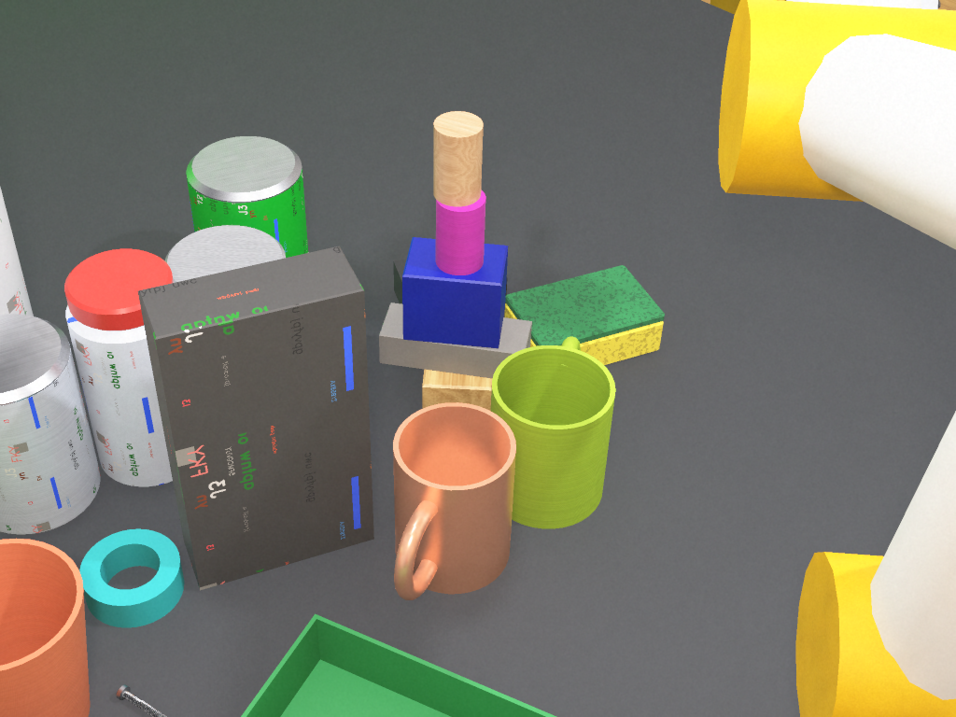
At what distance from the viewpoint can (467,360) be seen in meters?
0.829

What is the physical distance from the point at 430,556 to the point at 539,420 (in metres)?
0.130

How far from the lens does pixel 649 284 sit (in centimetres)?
95.1

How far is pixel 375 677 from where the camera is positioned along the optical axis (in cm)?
68.5

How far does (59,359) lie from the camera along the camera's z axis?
71.2 centimetres

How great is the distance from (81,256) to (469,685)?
47.8 cm

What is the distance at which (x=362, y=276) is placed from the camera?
37.34 inches

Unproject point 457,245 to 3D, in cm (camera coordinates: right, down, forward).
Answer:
(-1.2, -6.6, 77.5)

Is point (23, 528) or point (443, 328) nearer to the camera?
point (23, 528)

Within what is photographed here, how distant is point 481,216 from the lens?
0.769m

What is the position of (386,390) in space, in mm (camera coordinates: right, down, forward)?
(-60, 21, 860)

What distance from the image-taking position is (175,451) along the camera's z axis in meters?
0.662

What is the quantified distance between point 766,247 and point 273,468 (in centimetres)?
45.6

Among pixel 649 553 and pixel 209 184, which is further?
pixel 209 184

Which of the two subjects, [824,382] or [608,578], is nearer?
[608,578]

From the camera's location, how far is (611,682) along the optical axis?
69.7 cm

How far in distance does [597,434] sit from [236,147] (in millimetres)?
318
